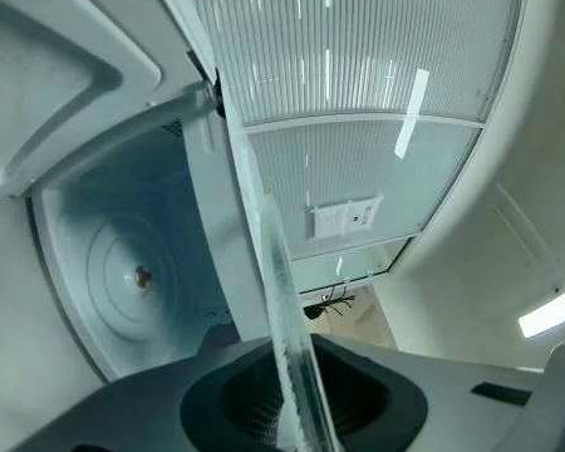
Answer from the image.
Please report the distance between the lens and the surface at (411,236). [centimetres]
Around 168.1 centimetres

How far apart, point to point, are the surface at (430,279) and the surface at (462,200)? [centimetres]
Around 147.4 centimetres

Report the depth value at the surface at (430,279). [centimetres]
Around 226.9 centimetres

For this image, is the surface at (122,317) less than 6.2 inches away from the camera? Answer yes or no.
No

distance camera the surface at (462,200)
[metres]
Around 1.340 metres

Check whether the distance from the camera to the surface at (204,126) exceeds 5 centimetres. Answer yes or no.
Yes

